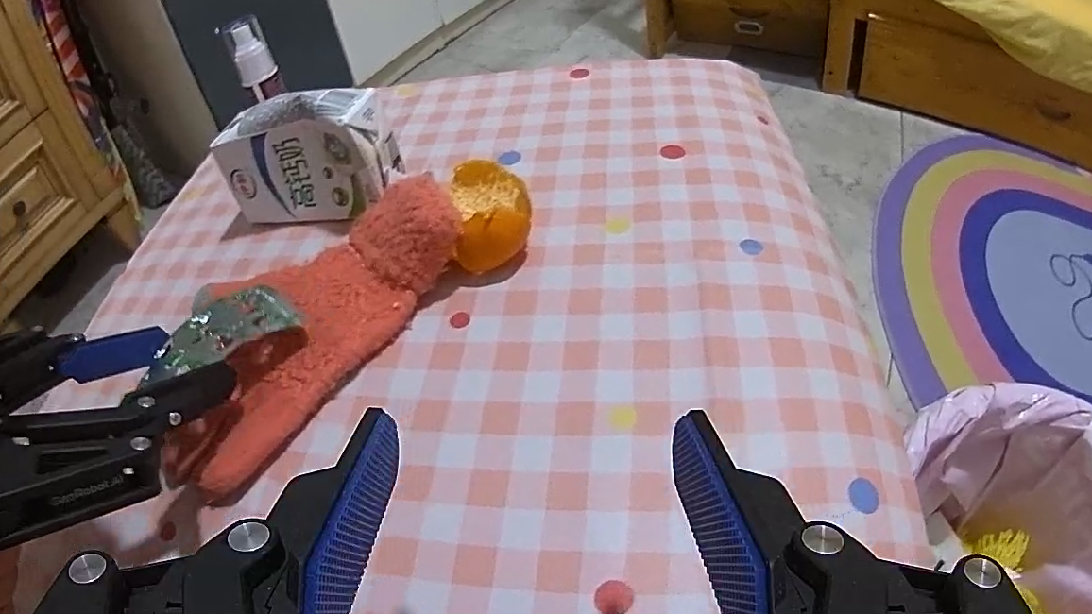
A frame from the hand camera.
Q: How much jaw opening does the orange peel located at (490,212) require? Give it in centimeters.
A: Something like 3.3 cm.
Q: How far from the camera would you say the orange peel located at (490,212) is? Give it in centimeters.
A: I'd say 25.8 cm.
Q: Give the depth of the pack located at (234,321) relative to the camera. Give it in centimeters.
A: About 23.1 cm.
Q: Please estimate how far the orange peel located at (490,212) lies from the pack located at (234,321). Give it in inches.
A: They're about 4.9 in apart.
